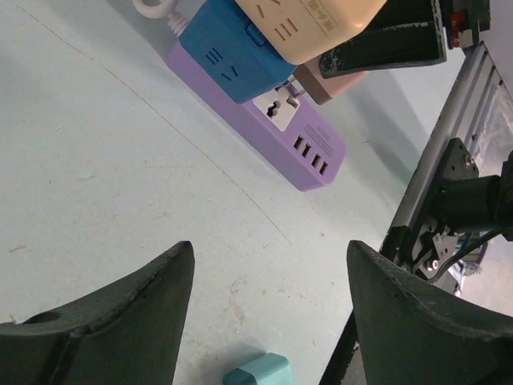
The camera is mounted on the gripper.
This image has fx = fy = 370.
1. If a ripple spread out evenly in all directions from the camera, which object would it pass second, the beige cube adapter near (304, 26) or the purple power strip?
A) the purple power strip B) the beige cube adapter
A
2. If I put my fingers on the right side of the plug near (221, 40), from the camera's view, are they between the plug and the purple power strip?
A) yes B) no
A
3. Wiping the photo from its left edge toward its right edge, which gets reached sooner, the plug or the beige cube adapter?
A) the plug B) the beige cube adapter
A
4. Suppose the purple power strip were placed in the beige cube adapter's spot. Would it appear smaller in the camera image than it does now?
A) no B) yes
A
